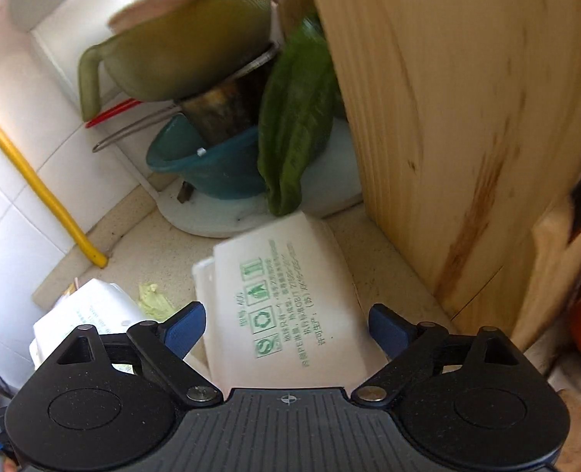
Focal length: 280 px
[INFO] the point at (68, 202) depth (from camera): 32 cm
[INFO] the point at (219, 362) depth value: 14 cm
[INFO] the knife block near (463, 135) depth: 7 cm
[INFO] est. distance the point at (68, 202) to the knife block near (463, 135): 44 cm
[INFO] closer: the point at (366, 48) or the point at (280, 363): the point at (366, 48)
[INFO] estimated 3D distance, the point at (366, 48) to the point at (280, 363): 13 cm
